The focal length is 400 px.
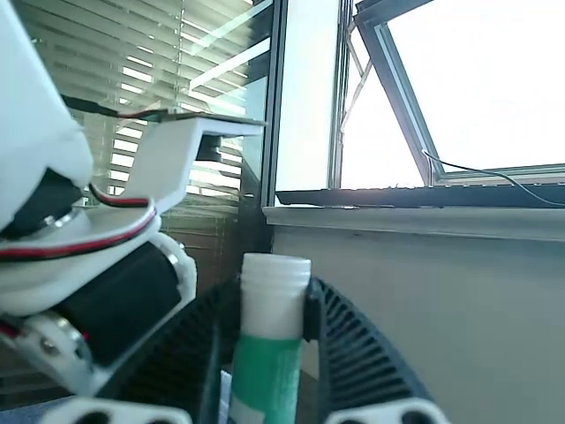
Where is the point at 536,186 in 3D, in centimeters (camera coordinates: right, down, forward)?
(23.3, -2.4, 38.3)

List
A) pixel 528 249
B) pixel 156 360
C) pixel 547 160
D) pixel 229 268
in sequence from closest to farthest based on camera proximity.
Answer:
pixel 156 360, pixel 528 249, pixel 229 268, pixel 547 160

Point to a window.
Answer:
[477, 84]

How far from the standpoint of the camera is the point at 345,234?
0.62 m

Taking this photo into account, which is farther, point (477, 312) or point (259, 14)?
point (259, 14)

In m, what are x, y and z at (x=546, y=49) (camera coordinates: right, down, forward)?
(0.457, -0.295, 0.718)

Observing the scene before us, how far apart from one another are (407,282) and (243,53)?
1.730 feet

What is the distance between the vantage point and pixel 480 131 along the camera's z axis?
893 mm

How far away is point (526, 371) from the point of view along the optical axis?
40.9 cm

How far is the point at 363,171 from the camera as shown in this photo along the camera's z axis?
88.4 centimetres

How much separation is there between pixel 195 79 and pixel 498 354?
24.47 inches

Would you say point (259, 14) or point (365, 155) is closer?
point (259, 14)

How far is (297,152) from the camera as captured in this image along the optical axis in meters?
0.78

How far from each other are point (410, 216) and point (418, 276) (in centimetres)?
8.3

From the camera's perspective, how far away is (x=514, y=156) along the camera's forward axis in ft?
2.84

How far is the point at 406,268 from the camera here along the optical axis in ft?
1.73

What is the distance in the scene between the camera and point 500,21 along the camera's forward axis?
29.30 inches

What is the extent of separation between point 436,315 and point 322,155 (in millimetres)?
427
